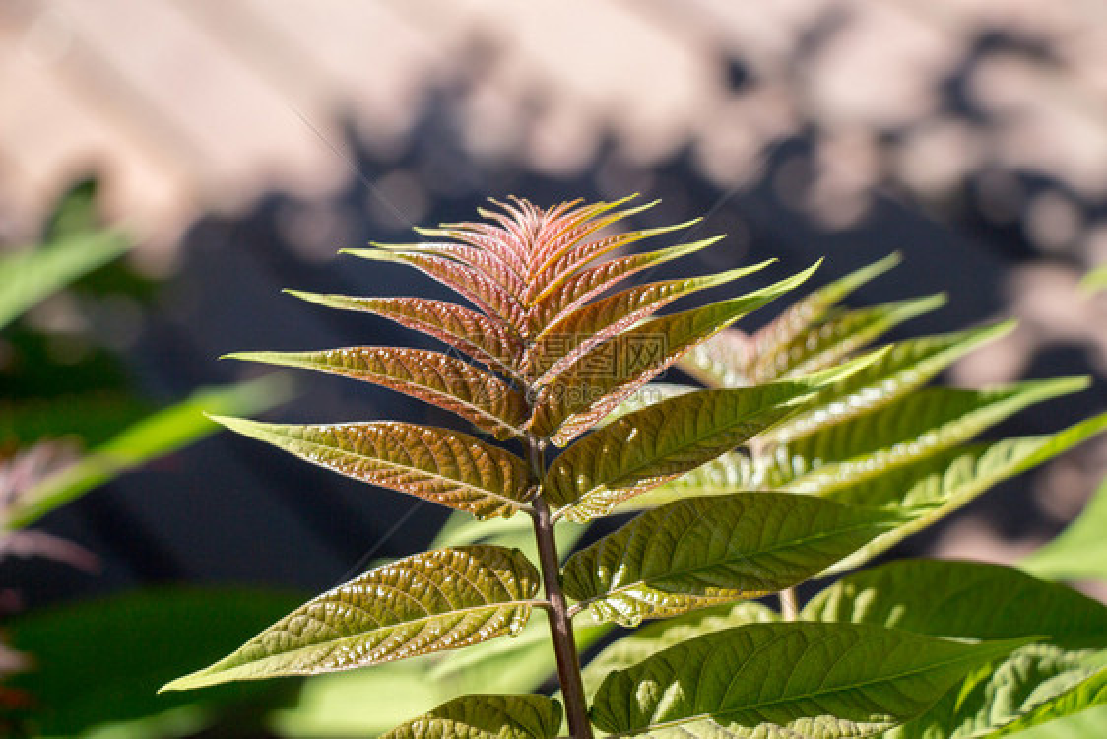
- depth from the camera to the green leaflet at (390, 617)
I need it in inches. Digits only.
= 10.8
